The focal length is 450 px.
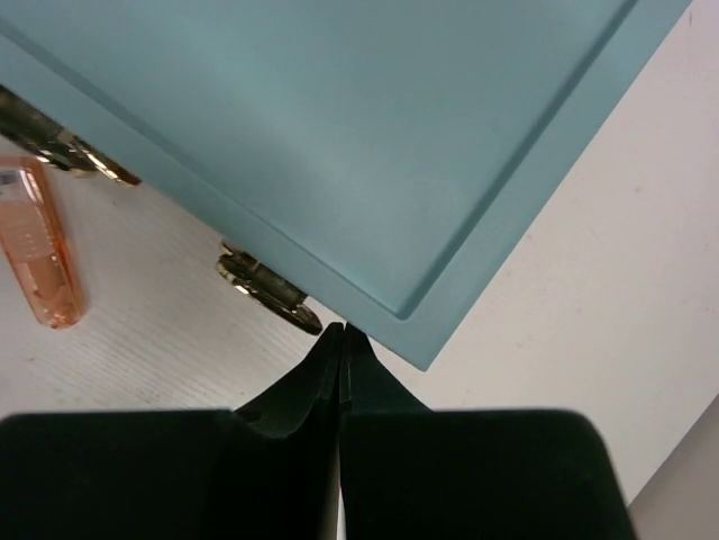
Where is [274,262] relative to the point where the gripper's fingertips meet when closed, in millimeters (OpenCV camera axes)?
(-16, -22, -41)

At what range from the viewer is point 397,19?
4.22 inches

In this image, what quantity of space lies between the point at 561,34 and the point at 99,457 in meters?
0.137

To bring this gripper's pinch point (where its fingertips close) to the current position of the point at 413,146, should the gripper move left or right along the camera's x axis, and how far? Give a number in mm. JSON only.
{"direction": "right", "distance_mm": 19}

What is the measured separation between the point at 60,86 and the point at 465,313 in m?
0.109

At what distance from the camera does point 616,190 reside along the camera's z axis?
0.304 metres

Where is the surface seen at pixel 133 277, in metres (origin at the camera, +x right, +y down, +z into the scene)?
(-0.122, 0.002, 0.236)

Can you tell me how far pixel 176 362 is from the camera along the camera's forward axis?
24.9cm

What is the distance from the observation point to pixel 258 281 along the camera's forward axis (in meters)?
0.131

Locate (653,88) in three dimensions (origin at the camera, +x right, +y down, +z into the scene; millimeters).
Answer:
(198, -126, 298)

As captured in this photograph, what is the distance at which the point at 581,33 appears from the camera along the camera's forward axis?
119 millimetres

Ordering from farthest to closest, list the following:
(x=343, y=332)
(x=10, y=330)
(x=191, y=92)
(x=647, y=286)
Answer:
1. (x=647, y=286)
2. (x=10, y=330)
3. (x=343, y=332)
4. (x=191, y=92)

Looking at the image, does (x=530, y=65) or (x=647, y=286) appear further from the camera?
(x=647, y=286)

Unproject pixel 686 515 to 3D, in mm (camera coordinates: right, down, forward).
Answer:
(247, 184, 333)

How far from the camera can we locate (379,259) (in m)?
0.115

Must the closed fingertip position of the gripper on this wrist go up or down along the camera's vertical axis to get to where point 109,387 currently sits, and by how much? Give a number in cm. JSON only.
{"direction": "down", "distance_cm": 4.4}

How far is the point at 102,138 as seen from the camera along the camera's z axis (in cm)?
9.5

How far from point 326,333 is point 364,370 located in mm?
33

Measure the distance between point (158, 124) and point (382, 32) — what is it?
0.057 m

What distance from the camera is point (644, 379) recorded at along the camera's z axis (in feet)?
1.107

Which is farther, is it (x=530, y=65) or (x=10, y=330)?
(x=10, y=330)

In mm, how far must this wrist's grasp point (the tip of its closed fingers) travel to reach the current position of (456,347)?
161

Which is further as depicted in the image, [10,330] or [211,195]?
[10,330]

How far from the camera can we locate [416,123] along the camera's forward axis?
112mm

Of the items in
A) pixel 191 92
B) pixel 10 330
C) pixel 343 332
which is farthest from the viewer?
pixel 10 330

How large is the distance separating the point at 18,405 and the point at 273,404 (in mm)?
230

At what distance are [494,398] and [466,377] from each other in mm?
29
